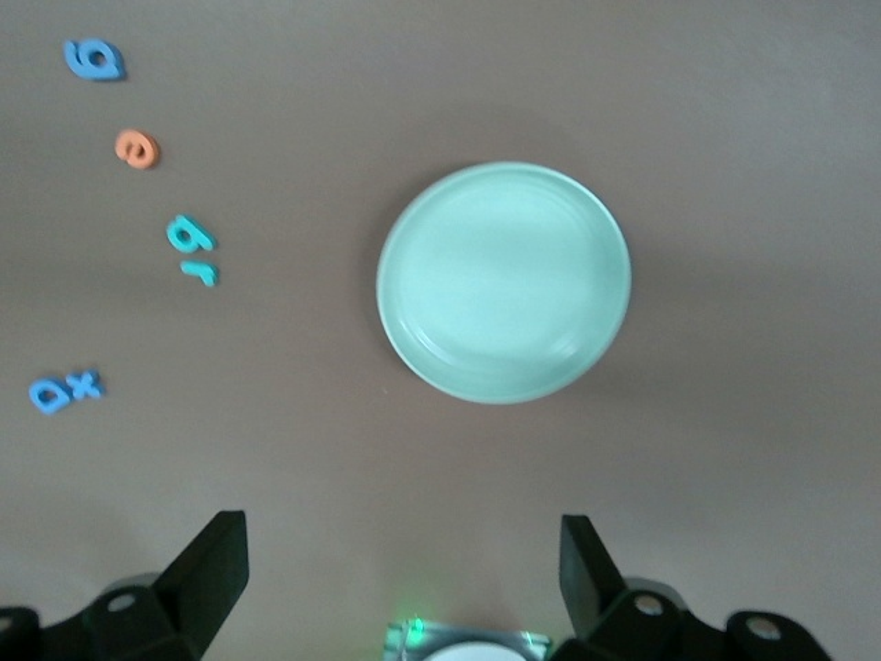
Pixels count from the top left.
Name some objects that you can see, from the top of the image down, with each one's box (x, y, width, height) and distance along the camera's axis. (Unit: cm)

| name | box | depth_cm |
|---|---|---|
| blue plastic letter | [63, 39, 62, 42] | 36.9 |
| turquoise plate | [377, 162, 253, 241] | 43.8 |
| blue plastic letter | [167, 215, 49, 38] | 42.1 |
| blue plastic letter | [180, 262, 39, 26] | 42.7 |
| blue plastic letter | [66, 370, 39, 31] | 46.5 |
| blue plastic letter | [29, 379, 43, 37] | 47.7 |

